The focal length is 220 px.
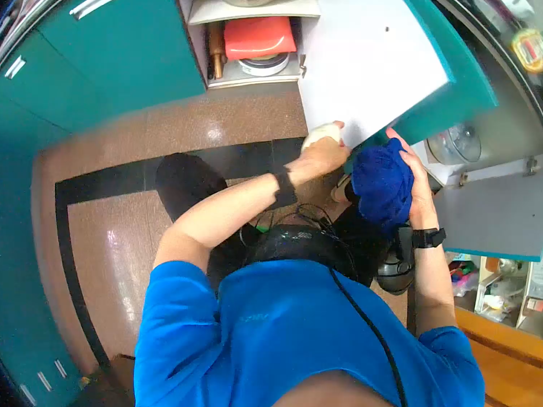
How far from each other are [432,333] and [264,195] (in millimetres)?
317

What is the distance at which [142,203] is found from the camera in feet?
3.009

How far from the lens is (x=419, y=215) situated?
33.6cm

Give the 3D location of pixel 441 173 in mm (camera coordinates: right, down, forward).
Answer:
(889, -150, 908)

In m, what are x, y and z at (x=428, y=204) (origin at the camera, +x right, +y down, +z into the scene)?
(0.273, 0.004, 0.318)

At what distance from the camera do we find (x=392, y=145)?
0.332 metres

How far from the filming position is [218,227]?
11.71 inches

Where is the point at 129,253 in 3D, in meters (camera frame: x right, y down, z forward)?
(-0.717, 0.254, 0.926)

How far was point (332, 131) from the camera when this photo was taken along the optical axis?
38.1 centimetres

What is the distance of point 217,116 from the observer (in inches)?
37.95

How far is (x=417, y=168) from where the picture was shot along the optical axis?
0.998 feet

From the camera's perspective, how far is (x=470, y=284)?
84.3 cm

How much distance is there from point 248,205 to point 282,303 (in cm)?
14.2

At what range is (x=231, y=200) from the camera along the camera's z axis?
0.981 feet
